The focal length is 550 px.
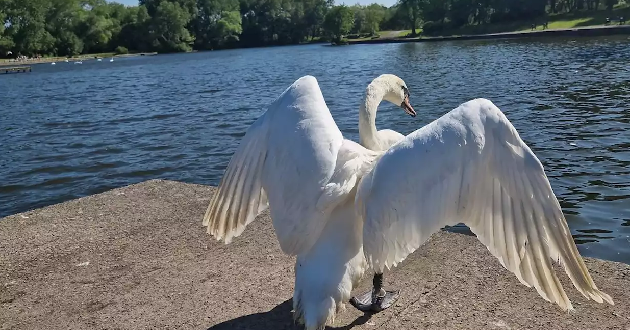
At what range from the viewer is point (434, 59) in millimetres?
38966

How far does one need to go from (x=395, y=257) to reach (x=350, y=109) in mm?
14540

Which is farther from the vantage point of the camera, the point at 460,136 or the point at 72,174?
the point at 72,174

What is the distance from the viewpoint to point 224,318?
12.2 ft

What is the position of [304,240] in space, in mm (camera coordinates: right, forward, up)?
(-63, 3351, -462)

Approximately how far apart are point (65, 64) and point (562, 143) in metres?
65.7

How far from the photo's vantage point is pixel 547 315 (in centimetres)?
351

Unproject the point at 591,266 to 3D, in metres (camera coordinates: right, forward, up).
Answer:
(2.09, 4.13, -0.77)

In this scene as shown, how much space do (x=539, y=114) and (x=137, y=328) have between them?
13331mm

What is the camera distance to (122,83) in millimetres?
34057

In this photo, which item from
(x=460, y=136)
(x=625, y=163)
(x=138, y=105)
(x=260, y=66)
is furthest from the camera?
(x=260, y=66)

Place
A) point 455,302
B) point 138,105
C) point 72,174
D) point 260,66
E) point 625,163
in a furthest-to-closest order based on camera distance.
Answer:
point 260,66 > point 138,105 > point 72,174 > point 625,163 > point 455,302

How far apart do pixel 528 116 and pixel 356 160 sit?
12.2 m

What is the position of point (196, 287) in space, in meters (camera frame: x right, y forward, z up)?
(-0.91, 4.20, -0.95)

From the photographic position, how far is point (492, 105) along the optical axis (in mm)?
3096

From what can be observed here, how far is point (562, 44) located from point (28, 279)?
141 feet

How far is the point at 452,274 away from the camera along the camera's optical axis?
4.09 m

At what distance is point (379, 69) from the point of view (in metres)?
34.6

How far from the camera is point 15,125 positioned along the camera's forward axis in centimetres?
1942

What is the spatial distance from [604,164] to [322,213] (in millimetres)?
8063

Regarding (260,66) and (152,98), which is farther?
(260,66)

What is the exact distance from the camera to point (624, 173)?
29.5 feet

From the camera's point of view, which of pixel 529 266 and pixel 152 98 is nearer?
pixel 529 266
